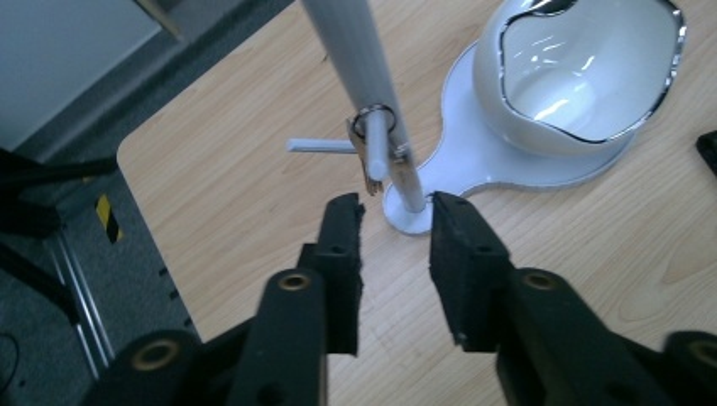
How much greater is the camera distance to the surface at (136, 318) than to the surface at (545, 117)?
82.8 cm
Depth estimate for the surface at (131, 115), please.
127.9 cm
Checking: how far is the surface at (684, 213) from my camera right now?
28.8 cm
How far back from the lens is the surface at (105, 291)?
120.2 cm
